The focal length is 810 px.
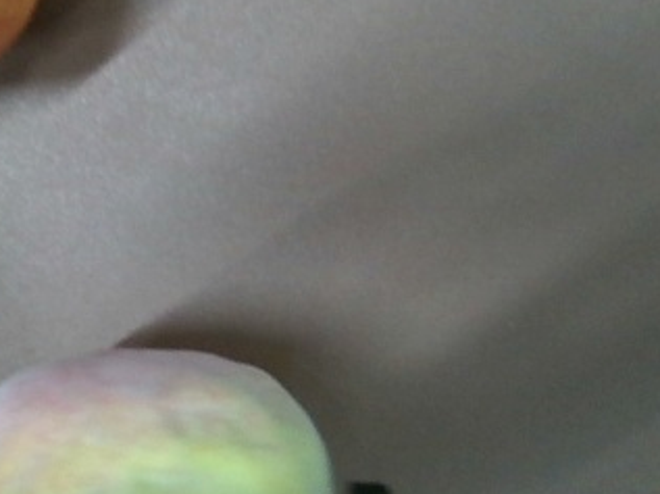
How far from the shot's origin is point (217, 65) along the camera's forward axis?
0.552 feet

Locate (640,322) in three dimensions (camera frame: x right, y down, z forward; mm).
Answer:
(62, 15, 174)

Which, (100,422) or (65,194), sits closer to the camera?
(100,422)

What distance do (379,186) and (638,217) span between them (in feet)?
0.167

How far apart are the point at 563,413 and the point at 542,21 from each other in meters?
0.080

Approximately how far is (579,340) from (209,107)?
0.090 metres

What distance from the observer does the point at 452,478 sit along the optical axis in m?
0.179

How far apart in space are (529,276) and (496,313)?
0.010 meters

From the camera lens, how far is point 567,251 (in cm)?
17.2

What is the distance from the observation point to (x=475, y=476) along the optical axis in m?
0.179

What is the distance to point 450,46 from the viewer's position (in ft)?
0.548

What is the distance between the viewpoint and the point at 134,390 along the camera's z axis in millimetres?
129

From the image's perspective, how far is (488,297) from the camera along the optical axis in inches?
6.84

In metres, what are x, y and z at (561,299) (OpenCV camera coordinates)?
(0.046, 0.010, 0.173)

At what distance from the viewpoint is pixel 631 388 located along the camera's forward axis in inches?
6.91

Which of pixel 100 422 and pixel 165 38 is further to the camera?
pixel 165 38

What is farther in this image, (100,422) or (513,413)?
(513,413)

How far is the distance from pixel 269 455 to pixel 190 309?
58 millimetres

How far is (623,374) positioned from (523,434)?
0.023 m

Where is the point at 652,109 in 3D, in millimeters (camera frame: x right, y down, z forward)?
(63, -27, 168)

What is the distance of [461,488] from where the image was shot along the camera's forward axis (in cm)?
18.0
